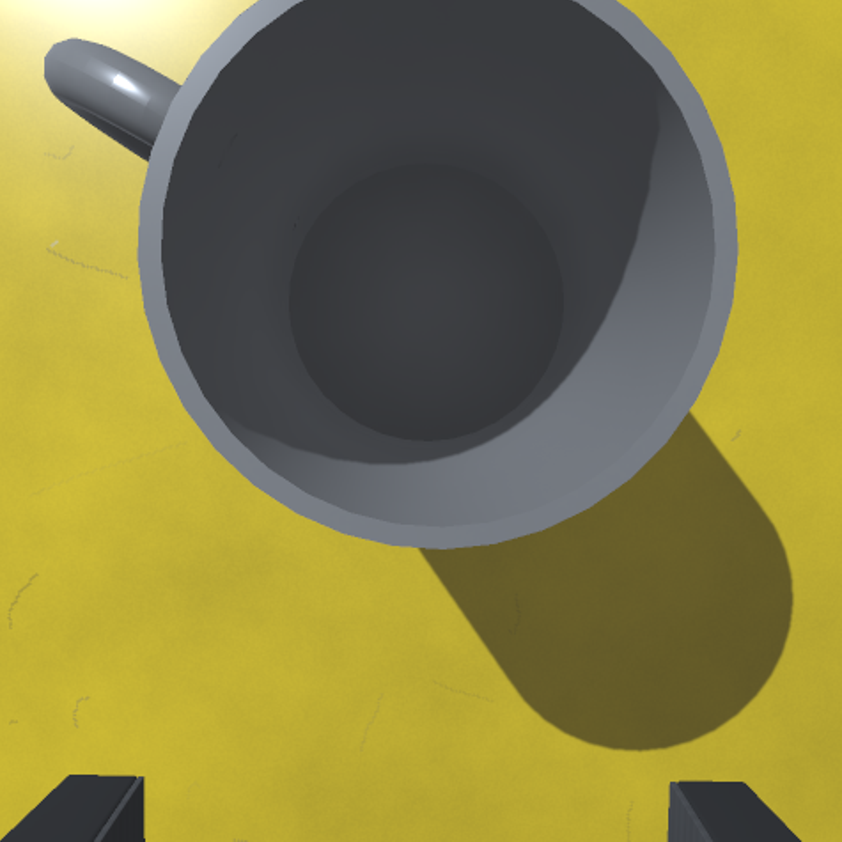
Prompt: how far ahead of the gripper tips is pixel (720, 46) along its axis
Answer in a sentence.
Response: Moving straight along its axis, the tool tip reaches the level of pixel (720, 46) after 10.1 cm.

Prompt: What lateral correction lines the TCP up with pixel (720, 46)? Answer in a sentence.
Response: Centering the tool tip on pixel (720, 46) calls for a sideways translation of 8.0 cm right.

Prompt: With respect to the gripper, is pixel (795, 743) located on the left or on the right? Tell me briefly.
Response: Measured against the claw, pixel (795, 743) lies right.

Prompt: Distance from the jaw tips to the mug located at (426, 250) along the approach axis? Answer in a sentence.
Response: The axial distance from the jaws to the mug located at (426, 250) is 9.8 cm.

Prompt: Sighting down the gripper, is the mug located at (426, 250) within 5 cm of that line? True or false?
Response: false

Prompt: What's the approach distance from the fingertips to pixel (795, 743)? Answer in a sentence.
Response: The forward offset of pixel (795, 743) from the gripper's fingertips along the tool axis is 10.5 cm.

